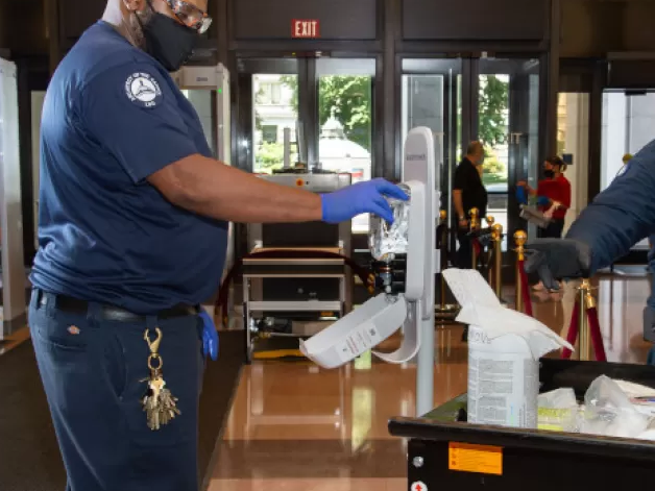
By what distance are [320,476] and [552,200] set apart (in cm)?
667

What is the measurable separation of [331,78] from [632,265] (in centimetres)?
463

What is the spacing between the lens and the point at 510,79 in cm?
1149

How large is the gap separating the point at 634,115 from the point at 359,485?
977 cm

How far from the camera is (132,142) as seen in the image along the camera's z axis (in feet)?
6.26

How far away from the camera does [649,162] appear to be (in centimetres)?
229

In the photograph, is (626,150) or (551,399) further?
(626,150)

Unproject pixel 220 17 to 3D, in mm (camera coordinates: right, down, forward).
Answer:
(-1087, -2327, 10527)

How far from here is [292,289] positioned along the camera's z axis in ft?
22.0

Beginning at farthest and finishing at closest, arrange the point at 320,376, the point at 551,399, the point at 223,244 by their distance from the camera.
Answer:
the point at 320,376 > the point at 223,244 > the point at 551,399

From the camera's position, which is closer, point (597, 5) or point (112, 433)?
point (112, 433)

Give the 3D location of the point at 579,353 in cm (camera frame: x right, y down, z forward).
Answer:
(99, 42, 395)

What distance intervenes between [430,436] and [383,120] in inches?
367

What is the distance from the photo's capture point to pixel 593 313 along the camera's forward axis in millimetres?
3873

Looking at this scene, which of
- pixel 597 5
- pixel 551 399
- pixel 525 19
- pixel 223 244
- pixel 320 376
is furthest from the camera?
pixel 597 5

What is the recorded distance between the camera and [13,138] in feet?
26.9

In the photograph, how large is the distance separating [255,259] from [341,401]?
4.74 feet

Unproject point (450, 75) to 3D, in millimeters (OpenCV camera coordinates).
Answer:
(1363, -1889, 11350)

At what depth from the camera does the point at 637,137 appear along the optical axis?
12785 mm

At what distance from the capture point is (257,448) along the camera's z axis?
4619 millimetres

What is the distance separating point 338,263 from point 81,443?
4.63 meters

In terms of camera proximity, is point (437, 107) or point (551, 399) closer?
point (551, 399)

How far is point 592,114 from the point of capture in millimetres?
12536
